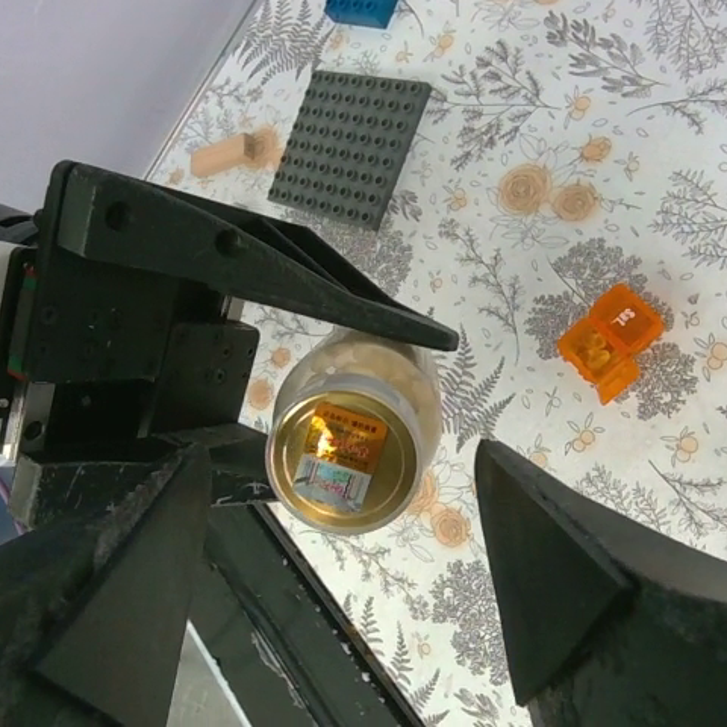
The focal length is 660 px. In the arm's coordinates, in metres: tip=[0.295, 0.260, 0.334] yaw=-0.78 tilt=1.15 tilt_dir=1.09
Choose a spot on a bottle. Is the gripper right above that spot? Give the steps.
Bottle: at (355, 435)
Spot straight below the gripper: (380, 455)
Offset right in the image ≈ -0.005 m
Offset up in the image ≈ 0.005 m
Image right, in the arm's axes = (cos(yaw), sin(yaw)) = (cos(-0.78), sin(-0.78)) = (0.711, -0.703)
Image up, in the arm's axes = (-sin(yaw), cos(yaw)) = (0.703, 0.711)
Move = offset right × image right + offset up × image up = -0.005 × (0.711, -0.703) + 0.005 × (0.703, 0.711) = (0.000, 0.007) m
New position = tip + move = (0.295, 0.260) + (0.000, 0.007) = (0.295, 0.267) m
Distance to move = √(0.000² + 0.007²) = 0.007 m
Lined up (within 0.02 m)? 0.007 < 0.02, so yes
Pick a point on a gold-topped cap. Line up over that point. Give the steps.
Gold-topped cap: at (368, 511)
Spot straight below the gripper: (380, 455)
Offset right in the image ≈ -0.006 m
Offset up in the image ≈ -0.013 m
Image right, in the arm's axes = (cos(yaw), sin(yaw)) = (cos(-0.78), sin(-0.78)) = (0.711, -0.703)
Image up, in the arm's axes = (-sin(yaw), cos(yaw)) = (0.703, 0.711)
Move = offset right × image right + offset up × image up = -0.006 × (0.711, -0.703) + (-0.013) × (0.703, 0.711) = (-0.013, -0.005) m
New position = tip + move = (0.295, 0.260) + (-0.013, -0.005) = (0.282, 0.255) m
Distance to move = √((-0.013)² + (-0.005)²) = 0.014 m
Lined up already (within 0.02 m)? 0.014 < 0.02, so yes
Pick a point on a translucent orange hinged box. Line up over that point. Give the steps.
Translucent orange hinged box: at (614, 333)
Spot straight below the gripper: (380, 455)
Offset right in the image ≈ 0.003 m
Offset up in the image ≈ 0.090 m
Image right, in the arm's axes = (cos(yaw), sin(yaw)) = (cos(-0.78), sin(-0.78)) = (0.711, -0.703)
Image up, in the arm's axes = (-sin(yaw), cos(yaw)) = (0.703, 0.711)
Move = offset right × image right + offset up × image up = 0.003 × (0.711, -0.703) + 0.090 × (0.703, 0.711) = (0.065, 0.062) m
New position = tip + move = (0.295, 0.260) + (0.065, 0.062) = (0.360, 0.322) m
Distance to move = √(0.065² + 0.062²) = 0.090 m
Lined up already (within 0.02 m)? 0.090 ≥ 0.02, so no
